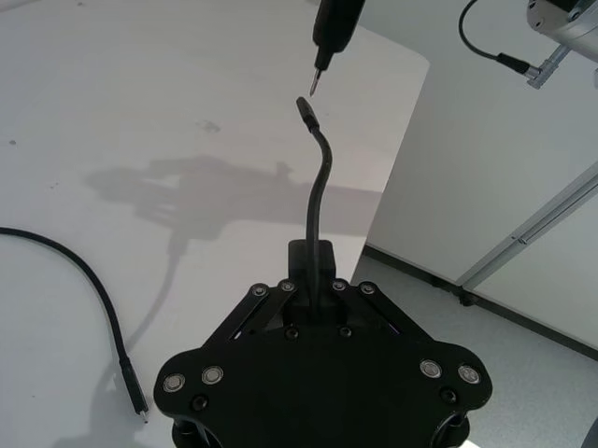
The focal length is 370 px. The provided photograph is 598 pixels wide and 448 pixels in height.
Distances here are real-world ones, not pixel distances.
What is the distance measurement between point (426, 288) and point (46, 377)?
126.8 cm

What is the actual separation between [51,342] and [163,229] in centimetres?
11.6

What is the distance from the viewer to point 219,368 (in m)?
0.104

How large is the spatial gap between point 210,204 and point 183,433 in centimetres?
26.6

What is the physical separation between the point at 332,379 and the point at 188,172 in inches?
12.03

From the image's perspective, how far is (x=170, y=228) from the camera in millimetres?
321

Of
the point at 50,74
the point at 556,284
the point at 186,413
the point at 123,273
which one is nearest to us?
the point at 186,413

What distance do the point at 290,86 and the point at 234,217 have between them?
25.0 cm

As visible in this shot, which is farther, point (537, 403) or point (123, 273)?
point (537, 403)

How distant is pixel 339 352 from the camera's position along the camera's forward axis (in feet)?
0.355

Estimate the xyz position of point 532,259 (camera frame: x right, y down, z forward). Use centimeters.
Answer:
(68.3, 9.0, 107.4)

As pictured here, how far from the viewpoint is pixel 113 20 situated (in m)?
0.490

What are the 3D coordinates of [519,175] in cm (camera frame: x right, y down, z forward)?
(53.8, -12.8, 89.6)

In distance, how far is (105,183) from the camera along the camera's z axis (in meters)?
0.330

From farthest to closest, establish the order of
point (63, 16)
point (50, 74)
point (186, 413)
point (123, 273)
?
point (63, 16) > point (50, 74) > point (123, 273) > point (186, 413)

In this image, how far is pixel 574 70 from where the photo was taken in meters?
0.696

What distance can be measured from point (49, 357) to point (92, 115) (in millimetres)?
249

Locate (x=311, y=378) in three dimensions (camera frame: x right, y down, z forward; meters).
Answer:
(0.003, 0.041, 0.101)

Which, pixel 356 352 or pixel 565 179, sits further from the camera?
pixel 565 179

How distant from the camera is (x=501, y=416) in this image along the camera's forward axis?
112.2 cm

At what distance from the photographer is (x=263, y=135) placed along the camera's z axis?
16.84 inches

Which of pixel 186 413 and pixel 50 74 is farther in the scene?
pixel 50 74

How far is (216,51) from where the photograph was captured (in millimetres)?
509
